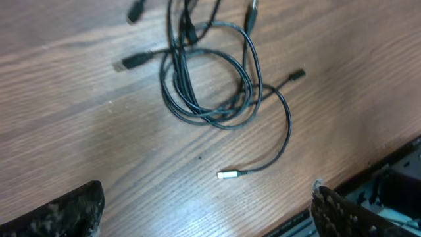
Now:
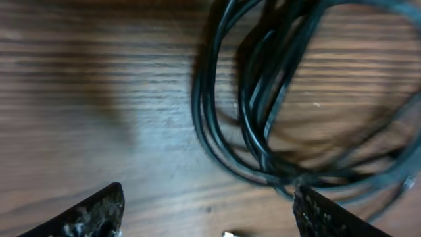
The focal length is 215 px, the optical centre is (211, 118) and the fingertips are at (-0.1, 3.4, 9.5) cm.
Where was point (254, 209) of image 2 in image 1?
[223, 150]
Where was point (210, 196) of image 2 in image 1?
[196, 148]
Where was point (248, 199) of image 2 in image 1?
[215, 144]
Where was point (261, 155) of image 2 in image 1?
[199, 111]
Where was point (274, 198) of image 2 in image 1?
[227, 139]
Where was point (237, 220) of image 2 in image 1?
[219, 162]
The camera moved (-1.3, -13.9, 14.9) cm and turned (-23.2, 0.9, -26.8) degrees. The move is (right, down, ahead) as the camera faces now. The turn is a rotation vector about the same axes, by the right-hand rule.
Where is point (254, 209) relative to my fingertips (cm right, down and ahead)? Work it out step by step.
In image 1: (223, 150)
Lens distortion: small
Without the rotation = (223, 150) rotated by (23.2, -0.9, 26.8) degrees = (224, 66)
Shift in y = 66 - 209 = -143 px
Pixels from centre = 66 - 118 = -52 px
Depth = (focal length * move down - pixels from centre * move ahead) / shift = (215 * (-13.9) - (-52) * 14.9) / (-143) = (-2988.5 - (-774.8)) / (-143) = -2213.7 / (-143) = 15.5 cm
Right of the camera = (x - centre x) * depth / focal length = (254 - 211) * 15.5 / 215 = 3.1 cm
Down from the camera = (y - centre y) * depth / focal length = (209 - 118) * 15.5 / 215 = 6.6 cm
From the fingertips = (right, down, depth) - fingertips = (3.1, 6.6, 15.5) - (-0.1, 3.4, 9.5) = (3.2, 3.2, 6.0) cm
Between the fingers? no
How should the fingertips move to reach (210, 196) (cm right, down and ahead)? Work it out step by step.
In image 1: (196, 148)
Lens distortion: small
Without the rotation = (196, 148) rotated by (23.2, -0.9, 26.8) degrees = (201, 51)
Shift in y = 51 - 196 = -145 px
Pixels from centre = 51 - 118 = -67 px
Depth = (focal length * move down - pixels from centre * move ahead) / shift = (215 * (-13.9) - (-67) * 14.9) / (-145) = (-2988.5 - (-998.3)) / (-145) = -1990.2 / (-145) = 13.7 cm
Right of the camera = (x - centre x) * depth / focal length = (210 - 211) * 13.7 / 215 = -0.1 cm
Down from the camera = (y - centre y) * depth / focal length = (196 - 118) * 13.7 / 215 = 5.0 cm
From the fingertips = (right, down, depth) - fingertips = (-0.1, 5.0, 13.7) - (-0.1, 3.4, 9.5) = (0.0, 1.6, 4.2) cm
Between the fingers? no
